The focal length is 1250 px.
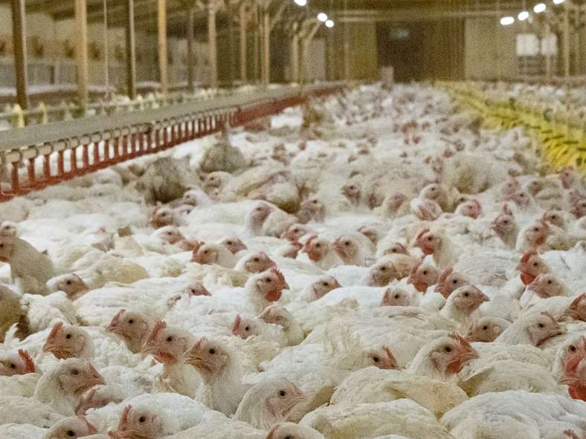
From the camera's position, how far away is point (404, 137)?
1762 centimetres

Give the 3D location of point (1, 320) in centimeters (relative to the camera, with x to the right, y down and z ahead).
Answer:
(-146, 51, 632)

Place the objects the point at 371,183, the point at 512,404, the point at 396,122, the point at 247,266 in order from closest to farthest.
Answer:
1. the point at 512,404
2. the point at 247,266
3. the point at 371,183
4. the point at 396,122

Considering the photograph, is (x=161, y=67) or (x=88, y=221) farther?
(x=161, y=67)

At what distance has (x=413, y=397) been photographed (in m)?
4.29

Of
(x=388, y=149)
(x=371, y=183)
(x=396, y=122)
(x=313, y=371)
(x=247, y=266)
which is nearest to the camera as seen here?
(x=313, y=371)

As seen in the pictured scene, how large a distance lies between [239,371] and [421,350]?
0.69 metres

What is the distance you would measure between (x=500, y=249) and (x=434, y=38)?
156ft

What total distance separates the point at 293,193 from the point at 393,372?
21.9 feet

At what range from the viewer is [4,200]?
868cm

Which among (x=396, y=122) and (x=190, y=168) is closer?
(x=190, y=168)

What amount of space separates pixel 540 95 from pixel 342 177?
9580 millimetres

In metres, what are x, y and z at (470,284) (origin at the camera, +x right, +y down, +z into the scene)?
(0.87, 0.32, 6.06)

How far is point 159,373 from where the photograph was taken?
5024 millimetres

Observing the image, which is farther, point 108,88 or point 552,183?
point 108,88

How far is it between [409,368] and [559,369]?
0.57 metres

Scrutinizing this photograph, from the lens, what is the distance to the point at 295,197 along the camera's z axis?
439 inches

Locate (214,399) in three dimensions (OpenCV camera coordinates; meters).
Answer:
(-0.29, 0.67, 4.62)

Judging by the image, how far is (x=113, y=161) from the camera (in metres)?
11.7

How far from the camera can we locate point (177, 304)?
6235 millimetres

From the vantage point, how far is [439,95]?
3495cm

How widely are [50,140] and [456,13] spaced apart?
132 feet

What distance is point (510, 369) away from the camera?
14.8 feet
